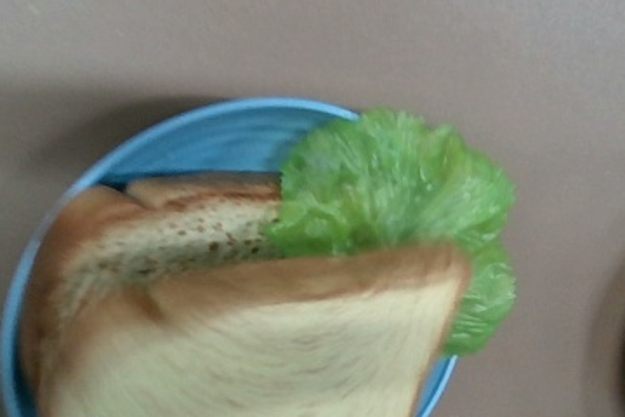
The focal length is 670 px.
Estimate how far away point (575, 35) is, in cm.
33.9
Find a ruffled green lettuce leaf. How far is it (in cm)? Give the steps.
Position in the image: (398, 197)
Opposite edges: (293, 148), (515, 283)
Span in the image = √((515 - 293)² + (283 - 148)²) = 260 px
Actual span ≈ 11.1 cm
Depth = focal length · actual span / span in the image = 670 · 11.1 / 260 = 28.6 cm
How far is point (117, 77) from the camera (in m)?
0.257
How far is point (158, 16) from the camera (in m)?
0.257
